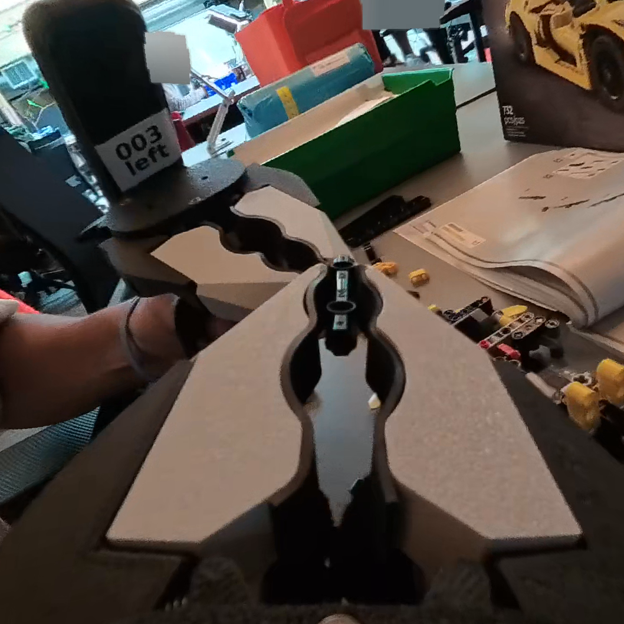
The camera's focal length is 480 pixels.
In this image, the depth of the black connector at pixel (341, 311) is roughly 12.6 centimeters.
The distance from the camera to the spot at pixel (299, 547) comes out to 23.7 centimeters.
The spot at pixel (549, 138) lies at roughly 51.9 centimeters from the camera.
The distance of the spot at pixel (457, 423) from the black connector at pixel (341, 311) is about 5.4 centimeters.
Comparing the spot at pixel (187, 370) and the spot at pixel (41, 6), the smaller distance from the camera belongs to the spot at pixel (187, 370).
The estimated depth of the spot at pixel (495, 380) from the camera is 8.8 centimeters.
